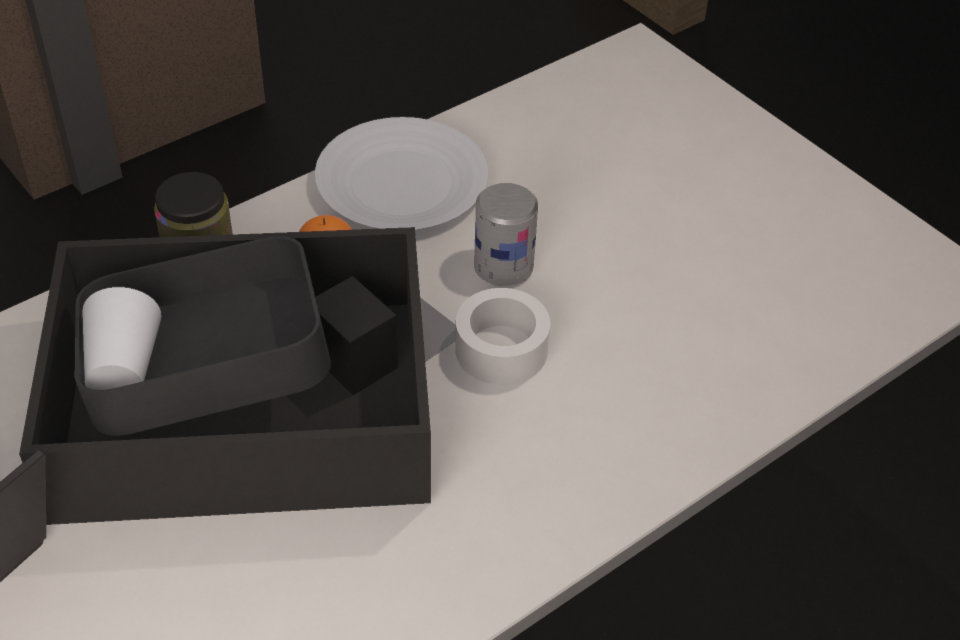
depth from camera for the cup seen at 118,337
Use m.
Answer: 1.37
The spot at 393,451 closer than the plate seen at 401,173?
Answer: yes
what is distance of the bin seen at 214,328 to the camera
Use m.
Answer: 1.47
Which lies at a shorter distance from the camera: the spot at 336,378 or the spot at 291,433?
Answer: spot at 291,433
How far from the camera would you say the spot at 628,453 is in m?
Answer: 1.48
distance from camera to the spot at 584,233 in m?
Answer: 1.72
